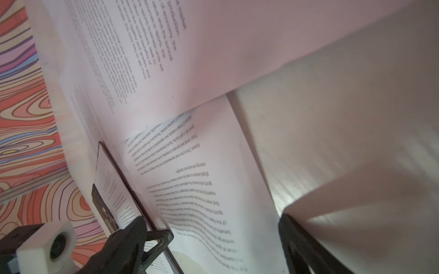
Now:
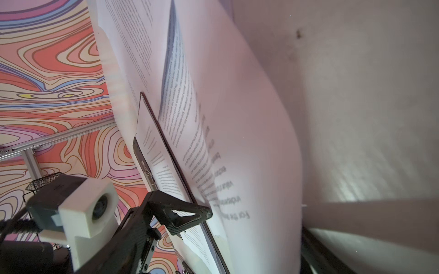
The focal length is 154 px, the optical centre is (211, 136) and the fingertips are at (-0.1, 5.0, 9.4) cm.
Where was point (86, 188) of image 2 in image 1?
[44, 229]
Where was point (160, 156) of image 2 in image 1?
[121, 198]
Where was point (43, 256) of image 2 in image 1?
out of view
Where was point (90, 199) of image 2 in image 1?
[49, 235]
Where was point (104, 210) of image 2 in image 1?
[62, 250]
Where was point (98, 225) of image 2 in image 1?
[56, 264]
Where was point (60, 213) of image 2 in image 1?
[17, 255]
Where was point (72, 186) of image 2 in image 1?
[30, 232]
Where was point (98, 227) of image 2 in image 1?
[56, 266]
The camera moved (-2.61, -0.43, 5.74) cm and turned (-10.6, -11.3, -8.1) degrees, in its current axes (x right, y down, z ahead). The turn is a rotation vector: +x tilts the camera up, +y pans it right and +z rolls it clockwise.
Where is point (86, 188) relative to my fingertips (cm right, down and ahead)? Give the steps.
Match in image 1: (44, 229)
Lens distortion: small, but non-square pixels can throw off triangulation
Depth ≈ 13.0 cm
Right of the camera ≈ -10.6 cm
Down from the camera ≈ 4.1 cm
From the fingertips = (right, down, depth) - fingertips = (-10.6, 4.1, 13.0) - (-0.1, 5.0, 9.4) = (-10.5, -0.9, 3.6) cm
If I closed now, would that point be between the fingertips? no
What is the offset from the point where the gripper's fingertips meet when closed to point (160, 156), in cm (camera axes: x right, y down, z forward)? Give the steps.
Match in image 1: (121, 198)
Lens distortion: small
Without the rotation = (121, 198) rotated by (10.6, 11.3, 8.1) degrees = (156, 154)
Disparity in x = 156 - 160 = -4 px, too small to triangulate
Depth ≈ 29.3 cm
Right of the camera ≈ -9.8 cm
Down from the camera ≈ 3.6 cm
From the fingertips = (right, down, depth) - fingertips = (-9.8, 3.6, 29.3) - (-0.1, 5.0, 9.4) = (-9.7, -1.4, 19.9) cm
If I closed now, would that point be between the fingertips? no
